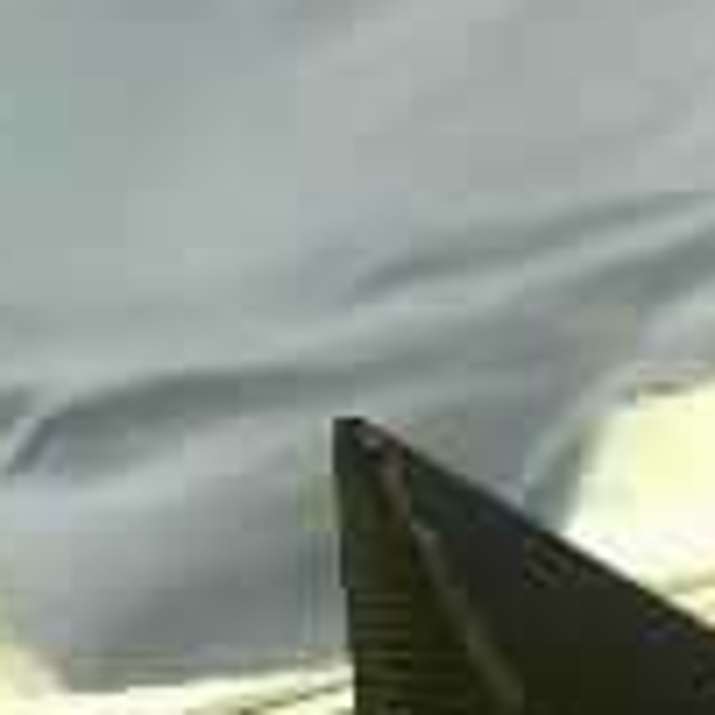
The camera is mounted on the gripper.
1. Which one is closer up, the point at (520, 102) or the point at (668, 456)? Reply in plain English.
The point at (520, 102) is the nearer one.
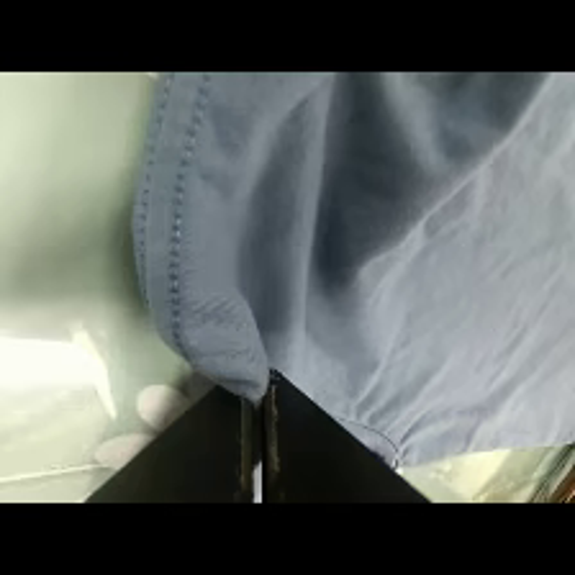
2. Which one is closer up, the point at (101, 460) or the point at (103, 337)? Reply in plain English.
The point at (103, 337) is the nearer one.
